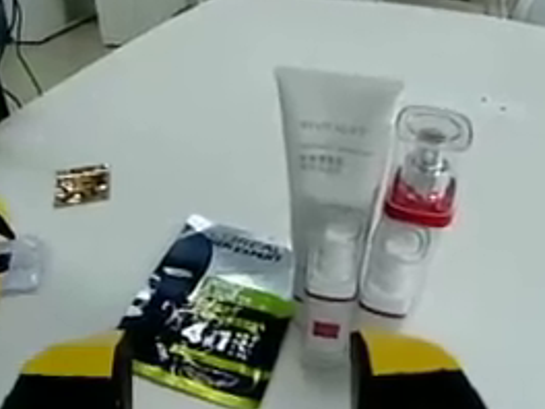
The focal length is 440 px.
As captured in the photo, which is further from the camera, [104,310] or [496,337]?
[104,310]

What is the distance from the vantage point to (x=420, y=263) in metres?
0.201

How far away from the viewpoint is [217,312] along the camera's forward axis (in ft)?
1.019

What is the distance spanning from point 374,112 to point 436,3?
13.845 ft

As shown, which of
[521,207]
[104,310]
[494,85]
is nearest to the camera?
[104,310]

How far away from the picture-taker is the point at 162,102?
1.964ft

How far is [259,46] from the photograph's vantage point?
2.526ft

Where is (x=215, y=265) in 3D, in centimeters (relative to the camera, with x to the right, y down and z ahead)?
(-4.5, 5.0, 34.7)

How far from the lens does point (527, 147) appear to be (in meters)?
0.476

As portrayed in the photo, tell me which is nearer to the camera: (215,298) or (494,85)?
(215,298)

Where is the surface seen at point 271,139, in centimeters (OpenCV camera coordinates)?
(-0.1, -7.6, 50.7)

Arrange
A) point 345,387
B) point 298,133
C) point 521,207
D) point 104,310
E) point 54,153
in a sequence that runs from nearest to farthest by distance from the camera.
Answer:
1. point 298,133
2. point 345,387
3. point 104,310
4. point 521,207
5. point 54,153

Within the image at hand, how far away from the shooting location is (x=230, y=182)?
0.444m

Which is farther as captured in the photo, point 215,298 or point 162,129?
point 162,129

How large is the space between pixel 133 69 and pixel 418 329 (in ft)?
2.084

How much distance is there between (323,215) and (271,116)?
0.351 m

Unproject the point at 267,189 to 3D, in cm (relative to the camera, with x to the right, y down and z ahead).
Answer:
(-0.5, -1.5, 43.3)

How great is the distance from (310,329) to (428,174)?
11.1 cm

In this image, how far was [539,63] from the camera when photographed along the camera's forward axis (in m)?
0.709

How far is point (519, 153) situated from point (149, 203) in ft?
1.403

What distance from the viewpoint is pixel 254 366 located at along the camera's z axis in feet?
0.907

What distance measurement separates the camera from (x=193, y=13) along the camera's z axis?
1.002m

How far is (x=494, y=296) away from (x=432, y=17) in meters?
0.836
